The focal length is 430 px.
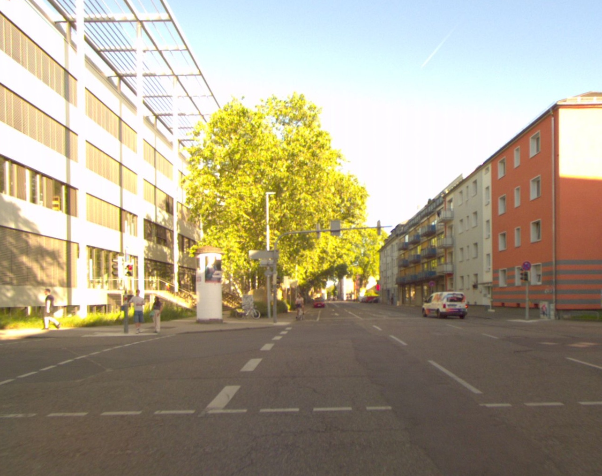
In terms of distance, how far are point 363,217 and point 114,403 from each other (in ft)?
93.0

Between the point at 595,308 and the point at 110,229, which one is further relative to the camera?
the point at 110,229

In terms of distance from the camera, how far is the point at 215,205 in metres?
36.4

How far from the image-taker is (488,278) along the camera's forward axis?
34.4m

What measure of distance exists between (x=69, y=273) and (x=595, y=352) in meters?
29.6

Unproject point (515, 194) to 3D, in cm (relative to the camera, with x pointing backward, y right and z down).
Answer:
(-3004, 1528, -295)

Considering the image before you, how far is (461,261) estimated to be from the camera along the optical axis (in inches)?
1623

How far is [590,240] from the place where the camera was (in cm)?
2362

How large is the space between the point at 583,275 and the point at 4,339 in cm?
2842

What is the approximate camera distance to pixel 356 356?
1045 cm

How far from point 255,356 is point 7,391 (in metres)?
5.27

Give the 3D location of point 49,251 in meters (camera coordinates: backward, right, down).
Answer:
(-27.25, -15.27, 1.00)

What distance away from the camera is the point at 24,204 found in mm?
25270

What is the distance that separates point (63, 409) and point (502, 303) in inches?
1240

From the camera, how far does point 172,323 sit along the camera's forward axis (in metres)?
23.7

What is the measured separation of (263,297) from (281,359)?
26.9 metres

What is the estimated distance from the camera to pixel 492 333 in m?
16.1

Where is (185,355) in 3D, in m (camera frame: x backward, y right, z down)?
(-11.11, -2.99, 3.11)

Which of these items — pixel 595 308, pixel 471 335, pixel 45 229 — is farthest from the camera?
pixel 45 229

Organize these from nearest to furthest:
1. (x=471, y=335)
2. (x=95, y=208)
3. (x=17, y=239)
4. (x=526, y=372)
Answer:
(x=526, y=372)
(x=471, y=335)
(x=17, y=239)
(x=95, y=208)

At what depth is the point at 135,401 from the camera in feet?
21.5

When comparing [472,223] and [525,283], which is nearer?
[525,283]

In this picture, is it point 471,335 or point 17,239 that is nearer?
point 471,335
